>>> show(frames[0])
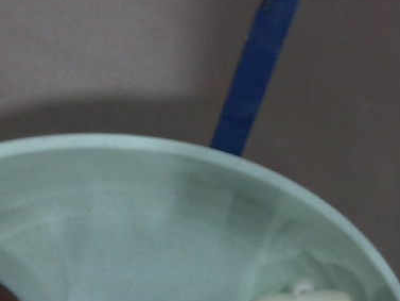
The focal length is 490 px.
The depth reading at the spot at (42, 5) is 13.2 centimetres.
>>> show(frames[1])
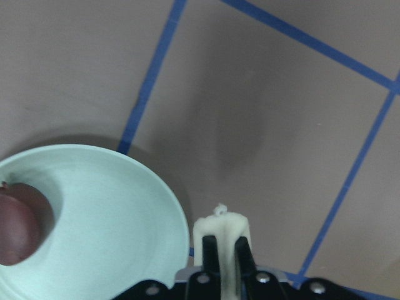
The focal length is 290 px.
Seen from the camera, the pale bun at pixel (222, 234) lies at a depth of 15.6 centimetres.
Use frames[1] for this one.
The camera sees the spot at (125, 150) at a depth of 26.3 centimetres.
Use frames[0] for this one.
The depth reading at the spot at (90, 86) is 13.9 centimetres.
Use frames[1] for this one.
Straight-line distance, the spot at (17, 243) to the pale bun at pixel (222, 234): 17.1 centimetres.
